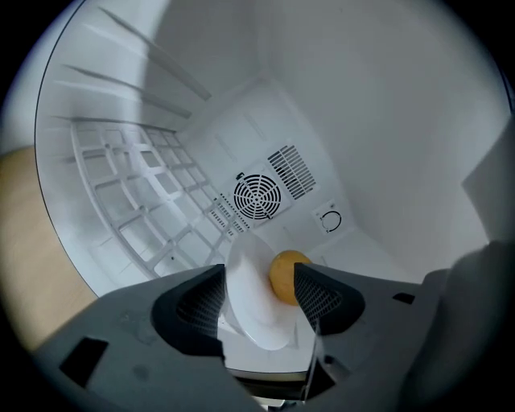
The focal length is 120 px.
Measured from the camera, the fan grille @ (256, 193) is 0.19 metres away.
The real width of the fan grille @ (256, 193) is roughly 0.07 metres.
